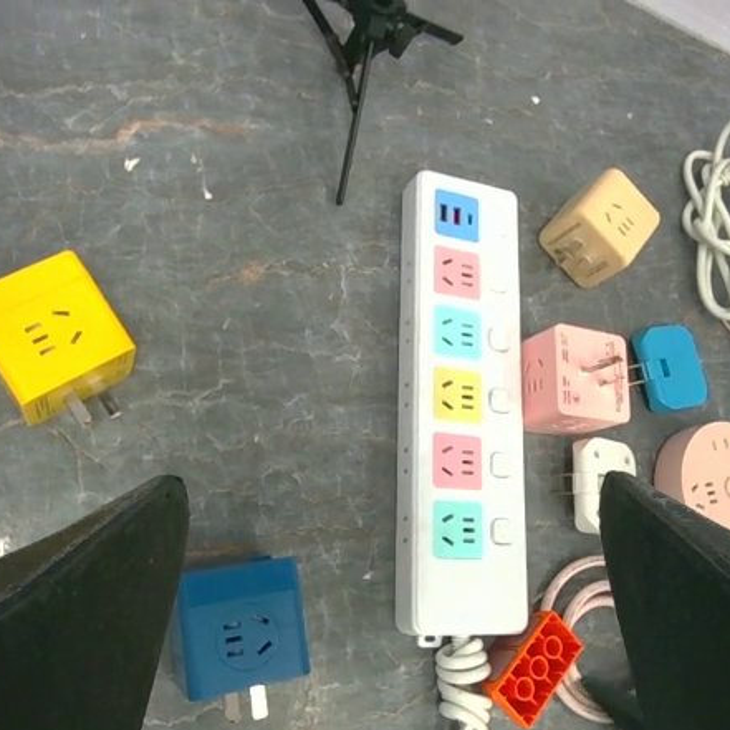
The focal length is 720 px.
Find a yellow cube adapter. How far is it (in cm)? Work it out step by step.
Location: (40, 318)
Endpoints: (0, 378), (111, 309)
Apparent size = sqrt((111 - 0)**2 + (378 - 309)**2) = 131 px
True size ~ 5.9 cm
Depth = focal length * true size / apparent size = 720 * 5.9 / 131 = 32.4 cm
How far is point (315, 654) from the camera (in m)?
0.411
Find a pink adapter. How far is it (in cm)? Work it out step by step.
Location: (576, 401)
Endpoints: (522, 379), (626, 379)
Apparent size = 626 - 522 = 104 px
True size ~ 6.8 cm
Depth = focal length * true size / apparent size = 720 * 6.8 / 104 = 47.1 cm
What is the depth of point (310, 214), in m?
0.473
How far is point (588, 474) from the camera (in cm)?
48.2
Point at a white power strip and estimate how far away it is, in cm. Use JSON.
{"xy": [464, 591], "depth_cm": 42.2}
